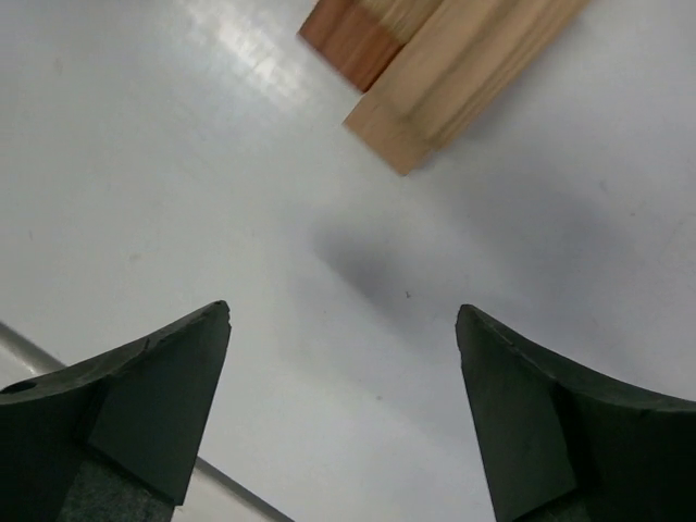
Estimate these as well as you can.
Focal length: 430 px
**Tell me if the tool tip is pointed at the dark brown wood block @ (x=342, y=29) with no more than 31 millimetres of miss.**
no

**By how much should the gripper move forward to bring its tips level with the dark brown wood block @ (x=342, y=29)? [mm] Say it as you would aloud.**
sixty-four millimetres

